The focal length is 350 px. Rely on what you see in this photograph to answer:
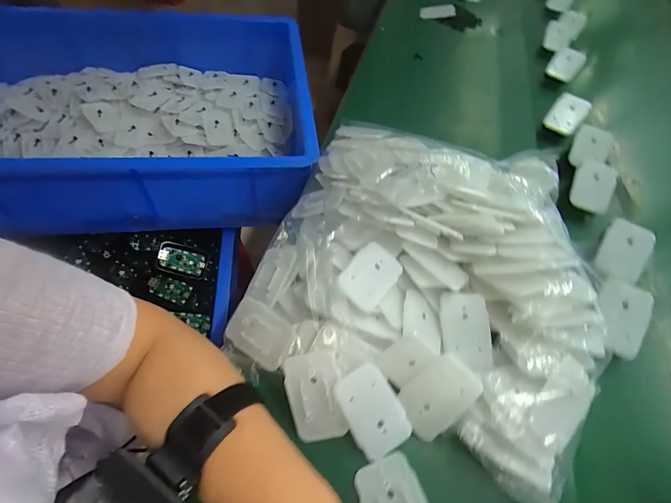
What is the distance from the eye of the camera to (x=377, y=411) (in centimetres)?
28.6

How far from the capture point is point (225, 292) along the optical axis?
1.603ft

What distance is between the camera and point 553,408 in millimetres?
271

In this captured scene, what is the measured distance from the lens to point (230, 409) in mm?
246

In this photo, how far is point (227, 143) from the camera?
0.549 meters

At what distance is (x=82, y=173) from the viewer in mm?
406

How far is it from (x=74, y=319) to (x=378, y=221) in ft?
0.833

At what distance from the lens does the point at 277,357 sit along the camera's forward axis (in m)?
0.300

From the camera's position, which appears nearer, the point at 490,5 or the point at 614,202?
the point at 614,202

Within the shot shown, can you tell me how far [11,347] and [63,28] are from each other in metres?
0.631

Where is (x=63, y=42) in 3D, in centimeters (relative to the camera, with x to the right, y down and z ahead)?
(-47.2, -36.3, 57.4)

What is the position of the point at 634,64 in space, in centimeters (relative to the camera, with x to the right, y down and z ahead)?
(86.6, -54.5, 101.9)

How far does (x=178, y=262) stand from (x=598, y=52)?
4.127ft

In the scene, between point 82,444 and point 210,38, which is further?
point 210,38

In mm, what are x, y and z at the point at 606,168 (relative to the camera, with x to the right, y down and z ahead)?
(318, -98, 417)

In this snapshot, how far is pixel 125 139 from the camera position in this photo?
510mm

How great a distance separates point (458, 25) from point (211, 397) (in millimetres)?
730

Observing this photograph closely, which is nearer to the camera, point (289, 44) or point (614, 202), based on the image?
point (614, 202)

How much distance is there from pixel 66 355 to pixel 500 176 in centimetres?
42.0

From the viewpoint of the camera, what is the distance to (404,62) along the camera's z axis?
0.642 m

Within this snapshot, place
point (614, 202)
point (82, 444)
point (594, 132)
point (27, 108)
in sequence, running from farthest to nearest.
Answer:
point (27, 108)
point (594, 132)
point (614, 202)
point (82, 444)

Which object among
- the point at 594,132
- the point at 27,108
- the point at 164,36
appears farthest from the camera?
the point at 164,36
